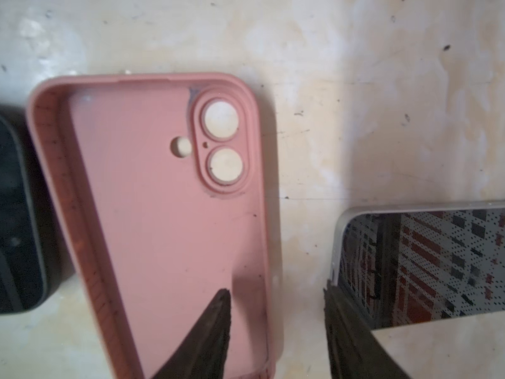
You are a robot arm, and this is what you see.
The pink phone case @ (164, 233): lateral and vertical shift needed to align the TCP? Left by 1.9 inches, up by 1.1 inches
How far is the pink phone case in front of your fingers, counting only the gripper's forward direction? 0.6 inches
